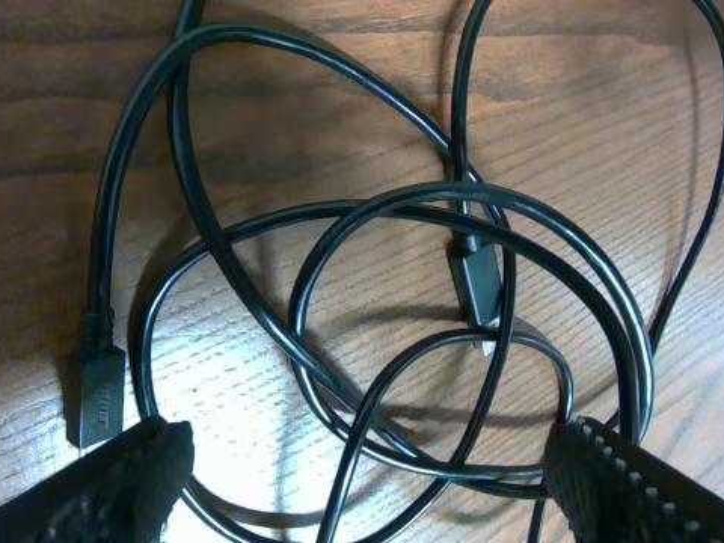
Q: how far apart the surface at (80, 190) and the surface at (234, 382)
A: About 6.0 centimeters, straight-line.
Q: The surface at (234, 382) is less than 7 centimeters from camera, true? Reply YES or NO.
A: NO
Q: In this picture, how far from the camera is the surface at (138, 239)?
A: I'd estimate 11.5 centimeters.
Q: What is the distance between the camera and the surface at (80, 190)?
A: Looks like 10.8 centimeters.
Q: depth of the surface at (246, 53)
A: About 12.1 centimeters.
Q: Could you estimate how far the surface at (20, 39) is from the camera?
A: Roughly 9.9 centimeters from the viewpoint.
